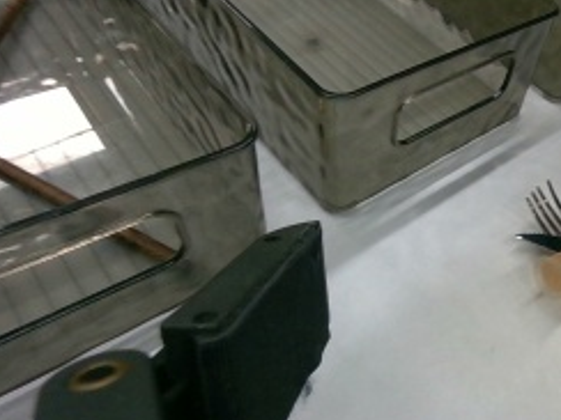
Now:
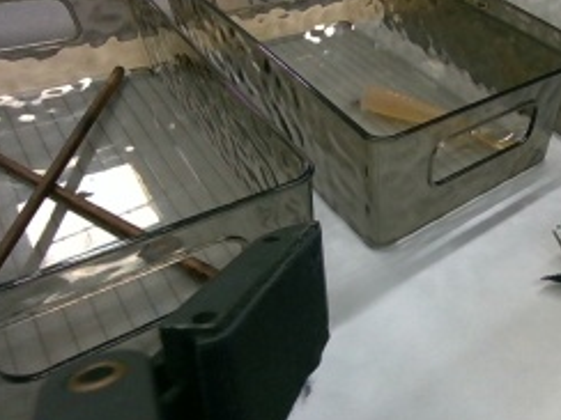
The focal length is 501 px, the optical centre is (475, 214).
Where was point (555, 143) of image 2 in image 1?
[531, 96]
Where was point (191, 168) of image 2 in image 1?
[119, 114]
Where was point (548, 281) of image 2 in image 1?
[520, 252]
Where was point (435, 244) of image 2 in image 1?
[399, 208]
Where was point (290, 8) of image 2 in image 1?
out of view
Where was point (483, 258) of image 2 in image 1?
[451, 224]
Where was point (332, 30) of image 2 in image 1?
out of view
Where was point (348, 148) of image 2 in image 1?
[300, 102]
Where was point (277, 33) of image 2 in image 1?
out of view
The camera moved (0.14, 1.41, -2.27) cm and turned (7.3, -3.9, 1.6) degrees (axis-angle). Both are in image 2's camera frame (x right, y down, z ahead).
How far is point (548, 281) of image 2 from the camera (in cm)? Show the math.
Match in image 1: (520, 252)
Lens distortion: small
With the camera's turn undone = (520, 252) rotated by (-7.3, 3.9, -1.6) degrees = (558, 316)
Disparity in y = 316 - 281 = 35 px
Pixels from centre = 316 - 214 = 102 px
Depth = (focal length × move down - pixels from centre × move ahead) / disparity = (501 × 1.41 - 102 × (-2.27)) / 35 = (706.41 - (-231.54)) / 35 = 937.95 / 35 = 26.8 cm
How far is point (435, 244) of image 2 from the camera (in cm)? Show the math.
Match in image 1: (399, 208)
Lens distortion: small
With the camera's turn undone = (399, 208) rotated by (-7.3, 3.9, -1.6) degrees = (434, 274)
Disparity in y = 274 - 244 = 30 px
Pixels from centre = 274 - 214 = 60 px
Depth = (focal length × move down - pixels from centre × move ahead) / disparity = (501 × 1.41 - 60 × (-2.27)) / 30 = (706.41 - (-136.2)) / 30 = 842.61 / 30 = 28.1 cm
